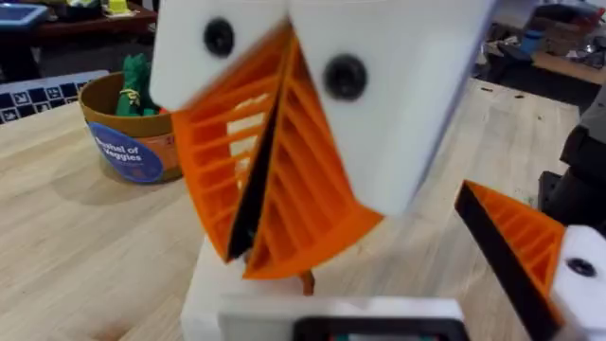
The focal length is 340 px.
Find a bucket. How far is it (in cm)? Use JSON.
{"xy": [128, 137], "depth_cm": 37.2}
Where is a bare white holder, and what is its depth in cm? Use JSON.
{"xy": [284, 308], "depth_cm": 8.7}
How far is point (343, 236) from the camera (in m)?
0.120
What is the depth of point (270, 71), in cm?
12.1
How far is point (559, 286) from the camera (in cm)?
12.9
